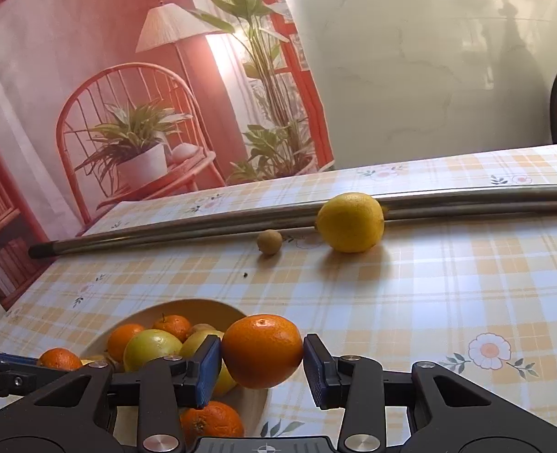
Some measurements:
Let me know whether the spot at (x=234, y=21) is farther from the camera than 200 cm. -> no
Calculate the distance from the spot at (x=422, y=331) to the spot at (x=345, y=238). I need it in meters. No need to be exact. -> Approximately 0.11 m.
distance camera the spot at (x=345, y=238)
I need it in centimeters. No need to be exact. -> The spot at (x=345, y=238) sits about 30 cm away.
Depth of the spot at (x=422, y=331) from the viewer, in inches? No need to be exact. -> Close to 9 in.
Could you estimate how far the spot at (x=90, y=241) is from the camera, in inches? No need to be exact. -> Maybe 21 in.
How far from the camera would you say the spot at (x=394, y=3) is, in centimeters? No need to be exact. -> It's roughly 107 cm from the lens.
